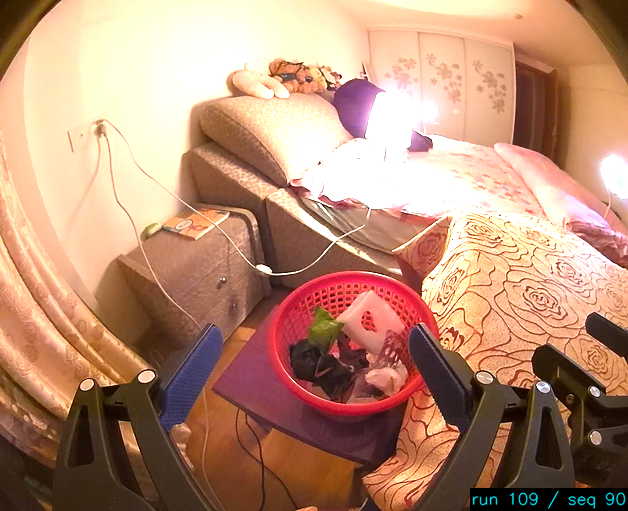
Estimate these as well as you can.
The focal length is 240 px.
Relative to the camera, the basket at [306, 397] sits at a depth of 213 mm.
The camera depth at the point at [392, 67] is 2555 mm.
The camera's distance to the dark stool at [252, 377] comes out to 407 mm.
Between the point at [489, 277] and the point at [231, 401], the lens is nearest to the point at [489, 277].
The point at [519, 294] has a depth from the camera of 210 mm.
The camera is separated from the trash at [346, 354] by 327 mm.
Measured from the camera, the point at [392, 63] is 2507 mm away.
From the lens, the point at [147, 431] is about 41 mm away.
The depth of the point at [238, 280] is 872 mm.
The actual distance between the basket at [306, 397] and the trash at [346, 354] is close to 126 mm.
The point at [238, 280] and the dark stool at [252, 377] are 515 mm apart.
